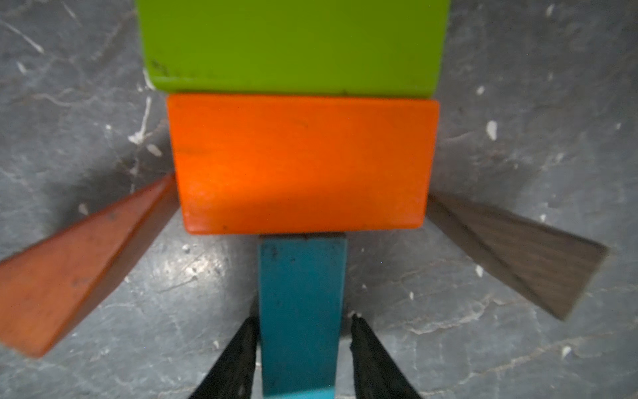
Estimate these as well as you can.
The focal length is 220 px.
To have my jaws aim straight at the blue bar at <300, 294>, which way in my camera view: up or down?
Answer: up
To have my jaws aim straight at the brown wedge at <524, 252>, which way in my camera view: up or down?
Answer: up
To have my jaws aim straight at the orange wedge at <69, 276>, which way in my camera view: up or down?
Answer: up
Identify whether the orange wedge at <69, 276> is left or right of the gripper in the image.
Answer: left
